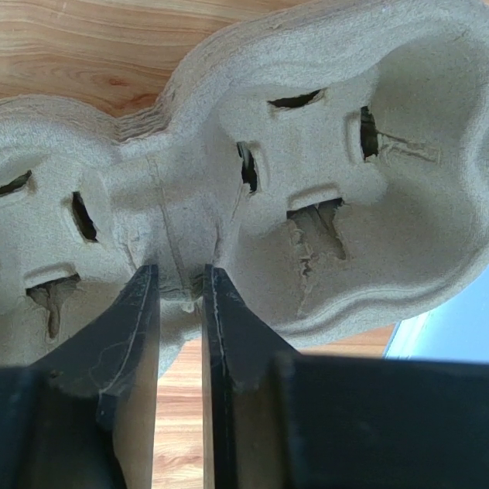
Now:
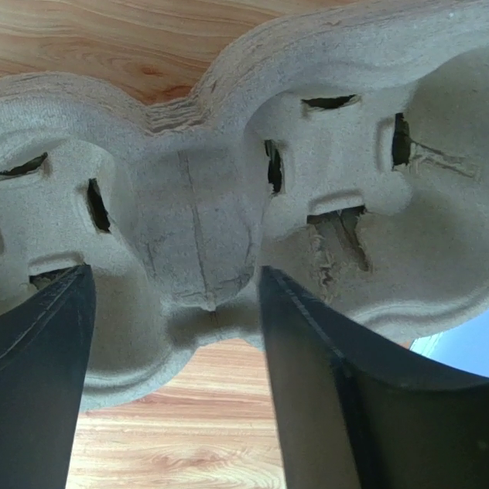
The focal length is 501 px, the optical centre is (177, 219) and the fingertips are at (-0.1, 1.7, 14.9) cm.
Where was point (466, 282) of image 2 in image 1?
[440, 264]
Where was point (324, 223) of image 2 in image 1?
[303, 217]
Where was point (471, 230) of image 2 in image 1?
[442, 213]
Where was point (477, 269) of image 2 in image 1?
[450, 250]
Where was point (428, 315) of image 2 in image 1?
[405, 298]
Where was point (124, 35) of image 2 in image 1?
[89, 50]
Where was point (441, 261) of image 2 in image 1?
[417, 245]
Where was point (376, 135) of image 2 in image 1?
[344, 129]
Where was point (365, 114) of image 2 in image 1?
[331, 109]
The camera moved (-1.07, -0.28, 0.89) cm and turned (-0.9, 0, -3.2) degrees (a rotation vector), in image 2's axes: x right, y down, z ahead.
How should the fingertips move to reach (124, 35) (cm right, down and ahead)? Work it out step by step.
In image 1: (89, 50)
Lens distortion: small
With the camera's turn undone = (89, 50) rotated by (0.9, 0, 3.2) degrees = (98, 37)
Shift in x = 98 − 124 = -26 px
Pixels from centre = 98 − 177 = -79 px
Depth = (focal length × move right − pixels from centre × move ahead) ÷ shift = (501 × (-1.07) − (-79) × 0.89) ÷ (-26) = (-536.07 − (-70.31)) ÷ (-26) = -465.76 ÷ (-26) = 17.9 cm
Right of the camera = (x − centre x) × depth ÷ focal length = (124 − 177) × 17.9 ÷ 501 = -1.9 cm
Down from the camera = (y − centre y) × depth ÷ focal length = (35 − 219) × 17.9 ÷ 501 = -6.6 cm
Offset = (right, down, depth) − fingertips = (-1.9, -6.6, 17.9) − (-0.1, 1.7, 14.9) = (-1.8, -8.3, 3.0) cm
Between the fingers? no
